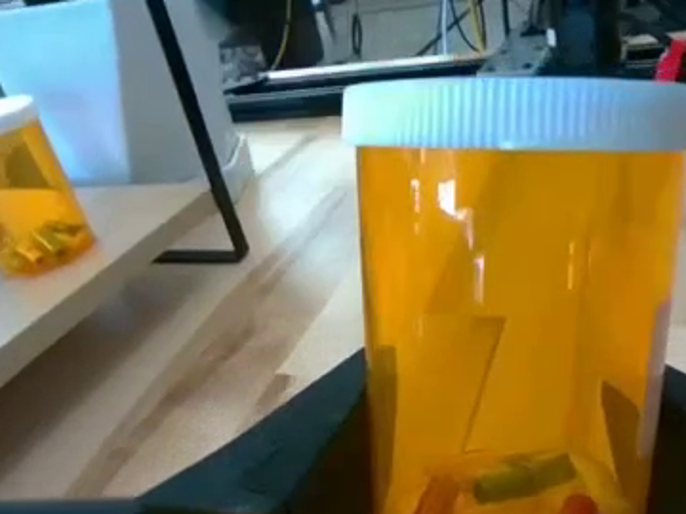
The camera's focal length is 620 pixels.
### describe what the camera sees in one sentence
A translucent orange pill bottle with a white ribbed lid is close up in front of the dark gripper, with a similar bottle on a light wooden surface at the left and a wood floor and cables behind.

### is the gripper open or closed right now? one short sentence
The gripper looks open, with its dark fingers spread to either side of the bottle.

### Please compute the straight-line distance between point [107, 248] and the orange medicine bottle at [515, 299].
0.26 metres

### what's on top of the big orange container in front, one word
Lid

